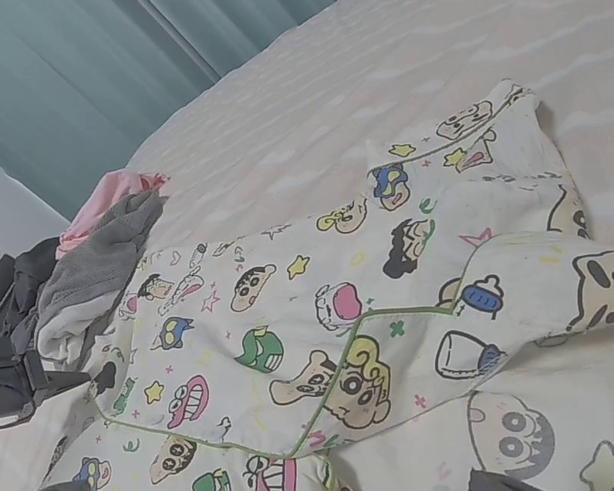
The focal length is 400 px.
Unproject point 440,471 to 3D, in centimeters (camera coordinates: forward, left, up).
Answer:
(16.5, -6.5, -10.4)

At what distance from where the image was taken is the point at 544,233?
0.183 metres

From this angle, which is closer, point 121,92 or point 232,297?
point 232,297

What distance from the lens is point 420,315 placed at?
0.615 feet

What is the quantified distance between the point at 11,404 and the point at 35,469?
0.159 meters

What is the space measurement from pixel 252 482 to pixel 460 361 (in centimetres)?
13.8

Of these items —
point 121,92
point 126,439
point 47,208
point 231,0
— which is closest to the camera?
point 126,439

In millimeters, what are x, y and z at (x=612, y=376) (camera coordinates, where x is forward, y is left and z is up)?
(141, -131, -52)

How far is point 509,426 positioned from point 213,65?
5.723ft

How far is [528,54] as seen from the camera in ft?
1.091

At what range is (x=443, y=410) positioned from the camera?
0.184 meters

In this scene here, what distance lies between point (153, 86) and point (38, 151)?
3.237ft

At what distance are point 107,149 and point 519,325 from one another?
2262mm

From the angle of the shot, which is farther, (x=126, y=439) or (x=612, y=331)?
(x=126, y=439)

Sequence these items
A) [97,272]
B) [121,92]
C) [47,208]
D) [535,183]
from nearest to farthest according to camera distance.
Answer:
[535,183], [97,272], [121,92], [47,208]

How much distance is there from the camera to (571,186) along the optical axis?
203 millimetres

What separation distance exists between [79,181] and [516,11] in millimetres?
2451

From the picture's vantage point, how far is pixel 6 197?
221.5cm

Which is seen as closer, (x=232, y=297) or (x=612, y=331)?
(x=612, y=331)

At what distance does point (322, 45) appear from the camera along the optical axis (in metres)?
0.816

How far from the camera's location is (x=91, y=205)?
76.6 cm

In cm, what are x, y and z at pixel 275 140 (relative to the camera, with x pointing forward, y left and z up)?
(58.4, 4.5, 15.5)

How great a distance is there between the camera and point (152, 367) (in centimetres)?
35.5
